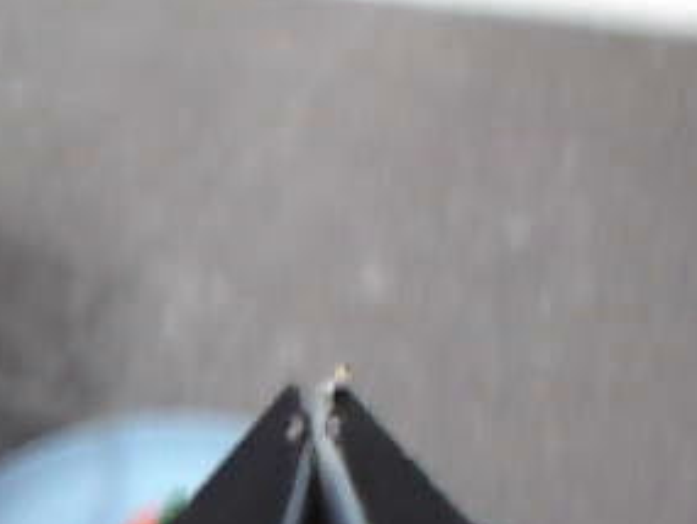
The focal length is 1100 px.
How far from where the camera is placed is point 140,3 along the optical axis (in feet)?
2.62

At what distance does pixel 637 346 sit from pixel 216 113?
30.1cm

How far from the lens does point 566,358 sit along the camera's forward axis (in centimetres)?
50.1

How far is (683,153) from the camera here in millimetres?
643

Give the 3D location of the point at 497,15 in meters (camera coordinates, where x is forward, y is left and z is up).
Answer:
(0.792, -0.108, 0.178)

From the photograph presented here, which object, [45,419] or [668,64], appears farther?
[668,64]

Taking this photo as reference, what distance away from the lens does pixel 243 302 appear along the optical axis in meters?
0.53

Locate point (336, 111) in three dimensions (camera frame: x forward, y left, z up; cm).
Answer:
(68.1, 0.8, 9.4)

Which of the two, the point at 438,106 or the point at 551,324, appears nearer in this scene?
the point at 551,324

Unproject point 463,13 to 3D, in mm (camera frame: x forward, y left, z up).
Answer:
(795, -84, 181)

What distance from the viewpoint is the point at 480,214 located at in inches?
23.26

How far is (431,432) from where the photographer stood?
46.4cm

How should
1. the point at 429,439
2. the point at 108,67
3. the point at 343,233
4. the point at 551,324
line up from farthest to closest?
the point at 108,67, the point at 343,233, the point at 551,324, the point at 429,439

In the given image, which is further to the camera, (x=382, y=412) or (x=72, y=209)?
(x=72, y=209)

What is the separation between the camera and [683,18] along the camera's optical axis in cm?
78.4

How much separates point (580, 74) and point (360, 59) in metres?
0.14

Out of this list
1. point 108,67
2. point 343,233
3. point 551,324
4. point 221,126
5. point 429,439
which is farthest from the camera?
point 108,67

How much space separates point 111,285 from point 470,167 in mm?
218

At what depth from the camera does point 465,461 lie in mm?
452

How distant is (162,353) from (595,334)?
0.20m

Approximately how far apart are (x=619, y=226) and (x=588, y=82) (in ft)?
0.53

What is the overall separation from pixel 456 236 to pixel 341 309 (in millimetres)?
85

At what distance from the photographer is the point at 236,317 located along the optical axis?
521 mm
